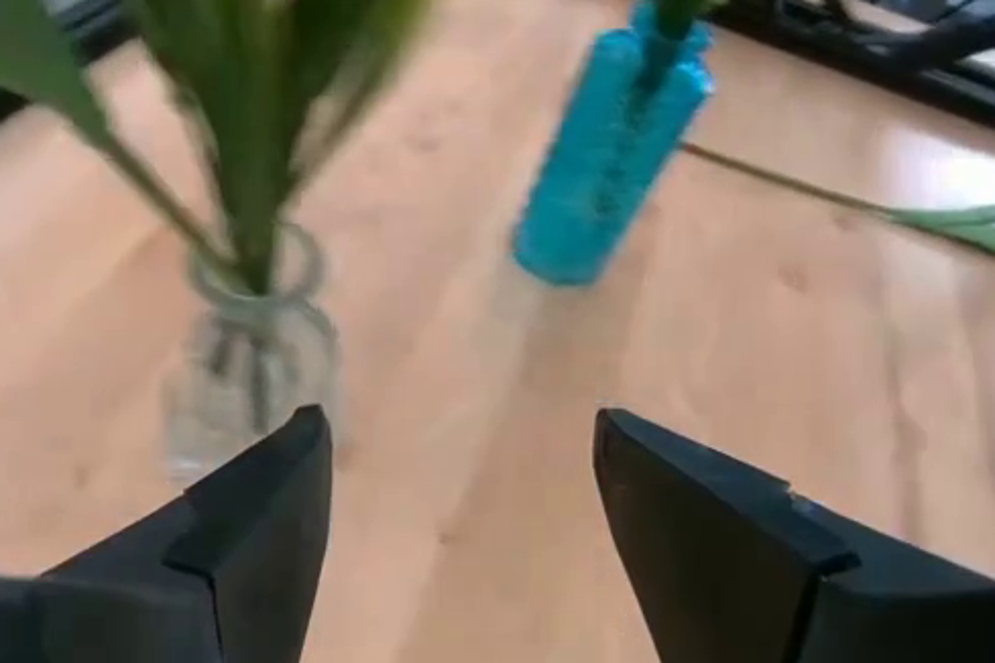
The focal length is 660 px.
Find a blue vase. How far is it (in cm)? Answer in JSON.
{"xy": [646, 82], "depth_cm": 26.5}
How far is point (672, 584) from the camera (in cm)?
8.2
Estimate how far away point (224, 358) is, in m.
0.190
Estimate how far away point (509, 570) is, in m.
0.251
